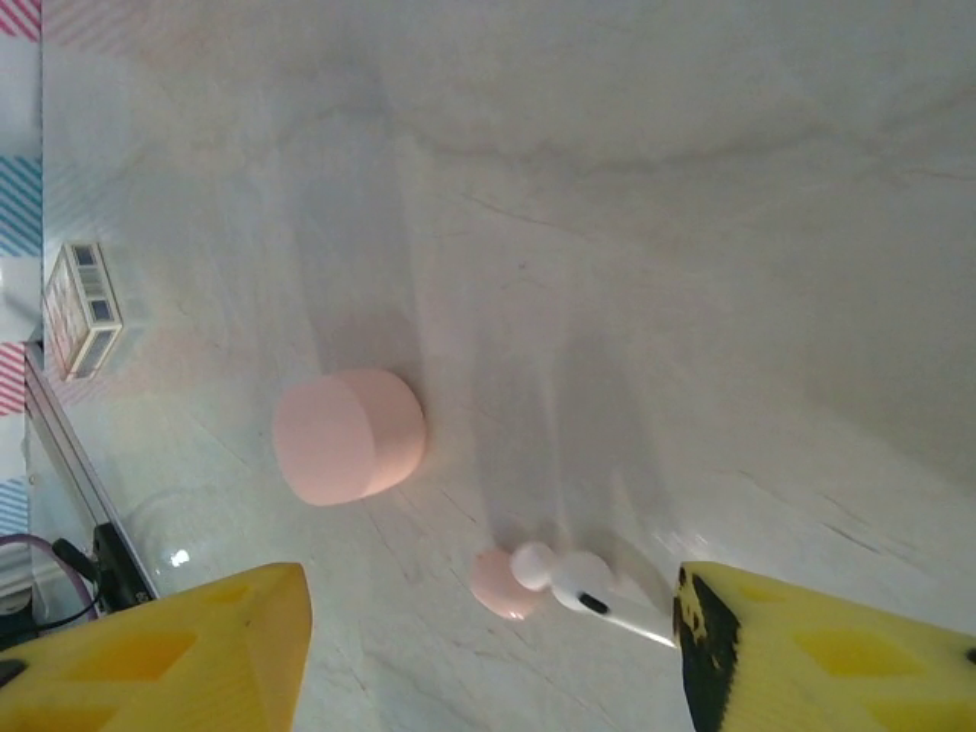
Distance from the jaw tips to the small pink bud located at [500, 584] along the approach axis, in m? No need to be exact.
0.05 metres.
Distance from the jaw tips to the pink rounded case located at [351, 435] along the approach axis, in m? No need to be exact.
0.08 metres.
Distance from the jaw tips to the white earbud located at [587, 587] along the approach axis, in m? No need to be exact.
0.04 metres.
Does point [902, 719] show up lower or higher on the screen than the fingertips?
In the shot, point [902, 719] appears lower than the fingertips.
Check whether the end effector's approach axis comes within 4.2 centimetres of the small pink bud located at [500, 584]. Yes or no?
no
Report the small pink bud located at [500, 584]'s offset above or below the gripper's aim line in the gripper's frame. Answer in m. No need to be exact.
Shift 0.05 metres down.
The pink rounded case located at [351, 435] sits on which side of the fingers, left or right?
Left, as far as I can tell.
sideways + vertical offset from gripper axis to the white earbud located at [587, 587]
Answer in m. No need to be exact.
Shift 0.02 metres right and 0.04 metres down.
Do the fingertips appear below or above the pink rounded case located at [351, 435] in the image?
In the image, the fingertips are below the pink rounded case located at [351, 435].
